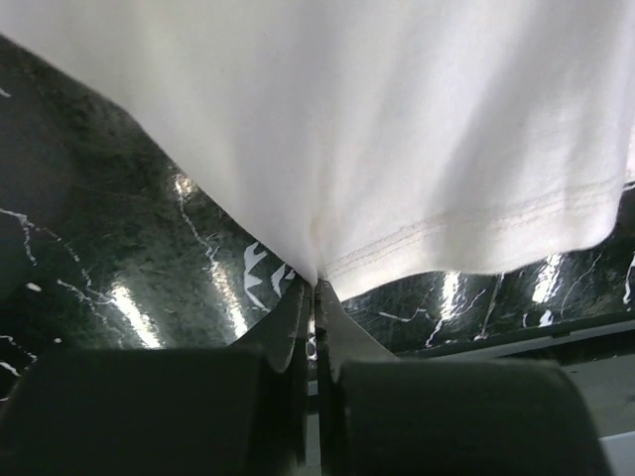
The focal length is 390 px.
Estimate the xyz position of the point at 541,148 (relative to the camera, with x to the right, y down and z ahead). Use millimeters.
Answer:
(73, -31, 126)

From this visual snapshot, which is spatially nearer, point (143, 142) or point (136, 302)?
point (143, 142)

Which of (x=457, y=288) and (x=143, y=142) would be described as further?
(x=457, y=288)

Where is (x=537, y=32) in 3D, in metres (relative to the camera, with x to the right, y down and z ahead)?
(0.061, -0.058, 0.106)

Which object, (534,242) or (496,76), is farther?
(534,242)

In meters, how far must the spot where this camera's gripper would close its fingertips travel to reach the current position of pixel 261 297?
0.022

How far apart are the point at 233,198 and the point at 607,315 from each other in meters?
0.203

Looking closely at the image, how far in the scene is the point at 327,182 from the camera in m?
0.124

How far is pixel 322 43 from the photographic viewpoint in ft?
0.319

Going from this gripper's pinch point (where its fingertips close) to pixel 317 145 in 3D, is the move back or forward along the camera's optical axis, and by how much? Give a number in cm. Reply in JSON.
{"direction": "back", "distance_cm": 3.4}

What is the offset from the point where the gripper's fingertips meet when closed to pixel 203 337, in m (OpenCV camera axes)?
(-0.047, 0.022, 0.015)

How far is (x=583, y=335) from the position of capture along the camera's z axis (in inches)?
8.33

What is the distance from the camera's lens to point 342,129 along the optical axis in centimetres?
11.3

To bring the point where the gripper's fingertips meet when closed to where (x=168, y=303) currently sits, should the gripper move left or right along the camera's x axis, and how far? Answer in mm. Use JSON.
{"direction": "left", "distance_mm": 57}

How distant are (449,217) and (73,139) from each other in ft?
0.400

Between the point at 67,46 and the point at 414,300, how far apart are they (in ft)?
0.484

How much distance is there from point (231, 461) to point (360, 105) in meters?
0.094

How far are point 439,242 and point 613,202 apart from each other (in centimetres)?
6.4

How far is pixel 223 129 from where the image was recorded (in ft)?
0.359

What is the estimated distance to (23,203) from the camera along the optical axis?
0.378 ft

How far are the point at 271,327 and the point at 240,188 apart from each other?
4.7cm

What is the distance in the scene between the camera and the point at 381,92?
108mm

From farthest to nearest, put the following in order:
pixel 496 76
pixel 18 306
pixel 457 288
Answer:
1. pixel 457 288
2. pixel 18 306
3. pixel 496 76

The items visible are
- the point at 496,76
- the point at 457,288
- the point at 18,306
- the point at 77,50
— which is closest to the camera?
the point at 77,50

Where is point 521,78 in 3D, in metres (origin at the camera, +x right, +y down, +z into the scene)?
(0.060, -0.048, 0.114)

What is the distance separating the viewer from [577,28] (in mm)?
107

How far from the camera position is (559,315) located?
0.638ft
